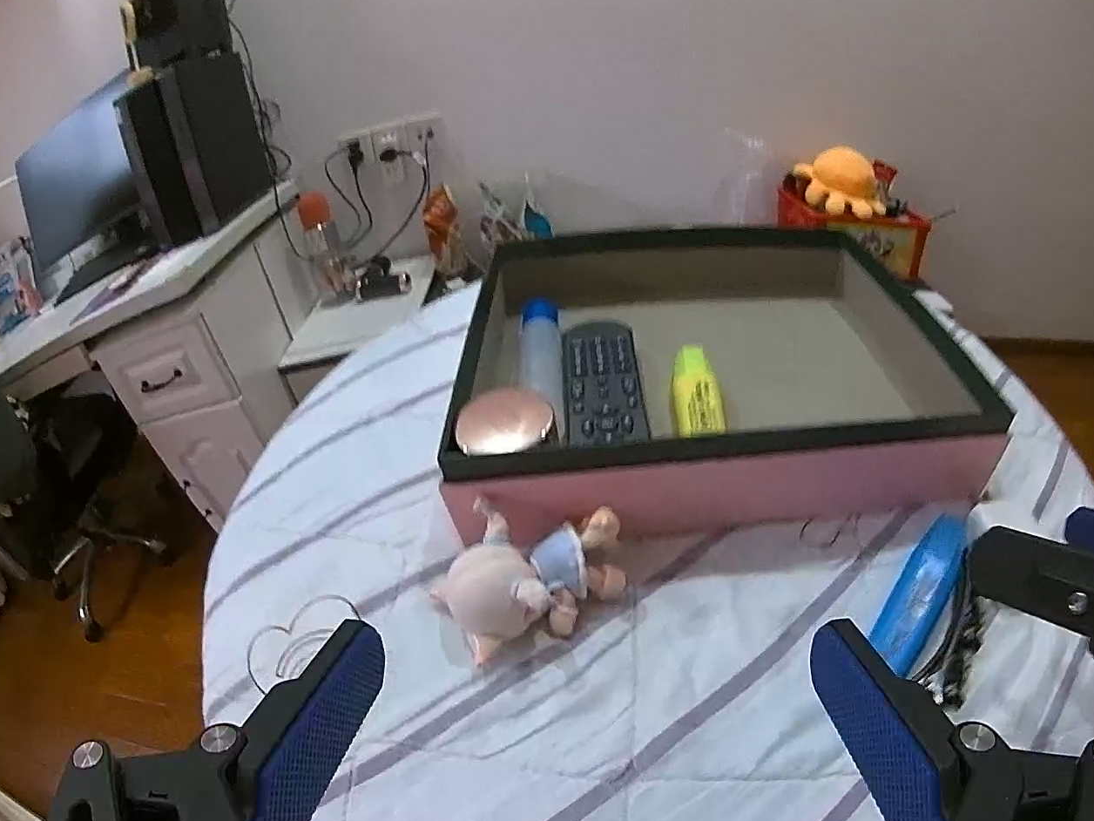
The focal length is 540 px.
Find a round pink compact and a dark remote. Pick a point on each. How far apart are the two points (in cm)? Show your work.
Round pink compact: at (505, 420), depth ≈ 23.1 cm
Dark remote: at (605, 381), depth ≈ 29.9 cm
Offset across the image ≈ 5.3 cm
Depth offset = 29.9 − 23.1 = 6.8 cm
Distance = √(offset across the image² + depth offset²) = √(5.3² + 6.8²) = 8.6 cm
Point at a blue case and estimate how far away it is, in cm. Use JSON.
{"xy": [918, 595], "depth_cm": 19.4}
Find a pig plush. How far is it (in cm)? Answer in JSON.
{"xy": [517, 586], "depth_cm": 19.7}
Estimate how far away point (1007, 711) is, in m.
0.158
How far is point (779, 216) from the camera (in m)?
1.126
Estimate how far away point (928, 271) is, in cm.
126.9
